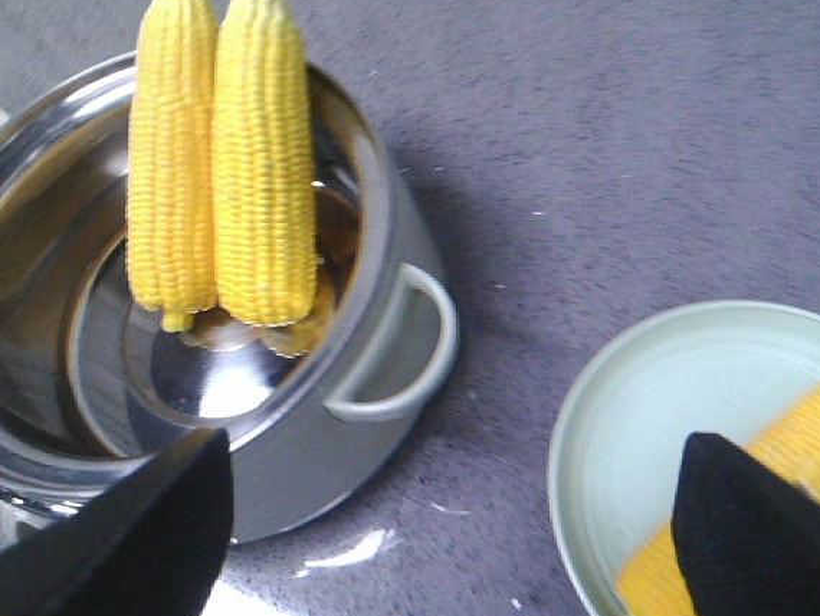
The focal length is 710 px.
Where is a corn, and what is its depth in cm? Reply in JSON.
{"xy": [170, 218], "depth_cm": 35.8}
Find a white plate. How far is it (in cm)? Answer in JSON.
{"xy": [717, 366], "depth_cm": 38.3}
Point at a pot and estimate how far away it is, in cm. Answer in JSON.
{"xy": [101, 387], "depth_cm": 40.6}
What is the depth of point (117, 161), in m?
0.406
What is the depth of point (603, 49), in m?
0.509
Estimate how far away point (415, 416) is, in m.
0.378
